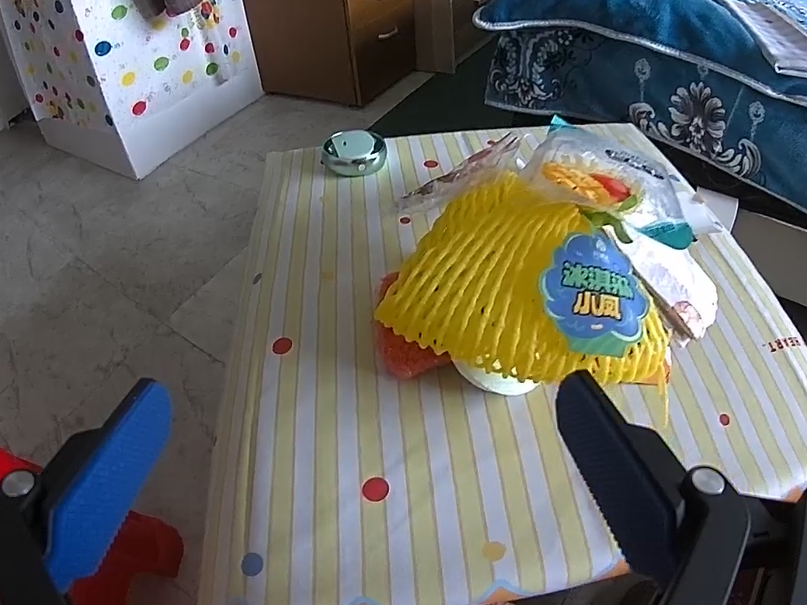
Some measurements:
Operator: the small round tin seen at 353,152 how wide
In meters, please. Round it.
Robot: The small round tin seen at 353,152: about 0.07 m.
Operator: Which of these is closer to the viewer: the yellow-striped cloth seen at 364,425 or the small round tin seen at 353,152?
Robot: The yellow-striped cloth sits closer.
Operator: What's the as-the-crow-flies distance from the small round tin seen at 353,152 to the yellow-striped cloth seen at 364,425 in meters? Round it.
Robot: roughly 0.29 m
